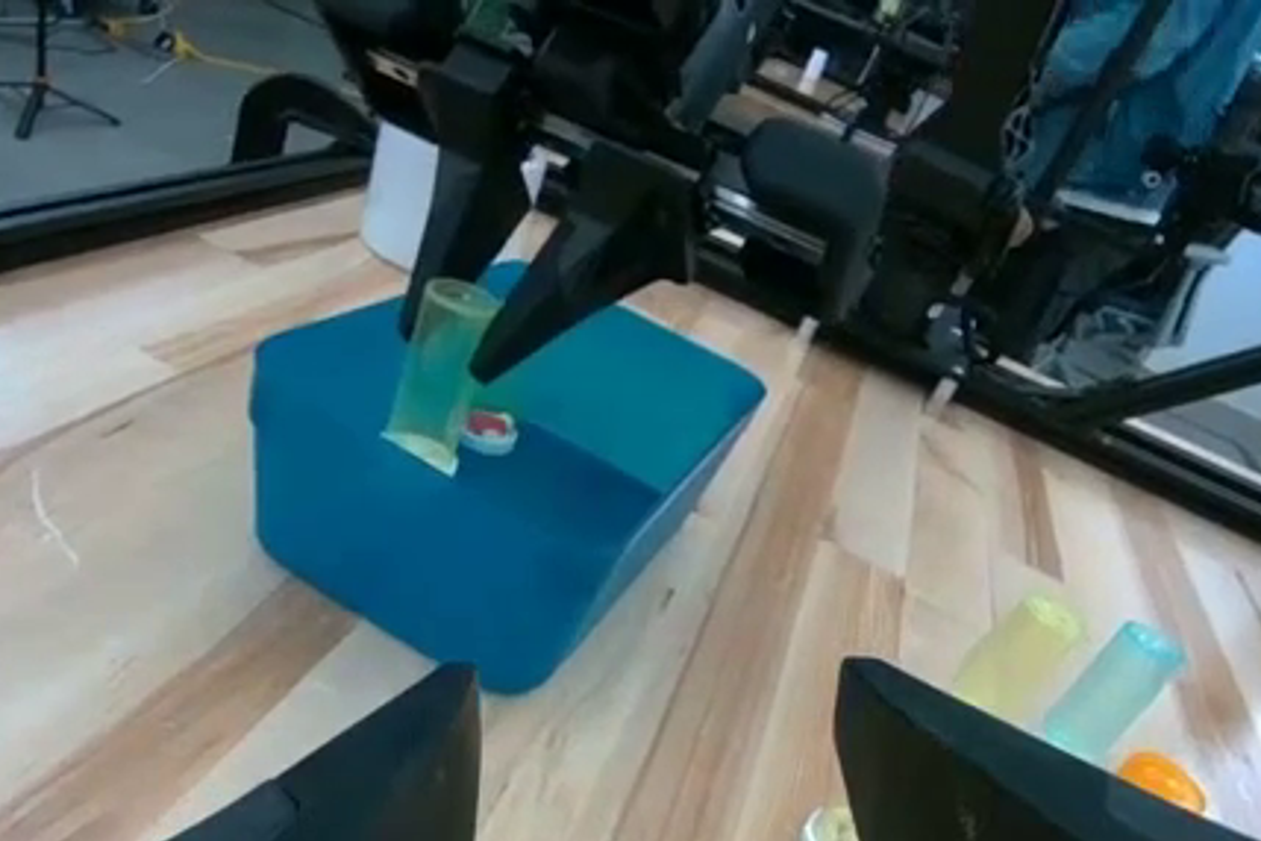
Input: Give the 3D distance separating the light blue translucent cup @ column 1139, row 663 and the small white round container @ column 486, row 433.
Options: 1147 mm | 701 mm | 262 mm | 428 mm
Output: 262 mm
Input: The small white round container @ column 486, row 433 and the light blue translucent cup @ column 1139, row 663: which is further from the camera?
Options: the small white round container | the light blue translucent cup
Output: the small white round container
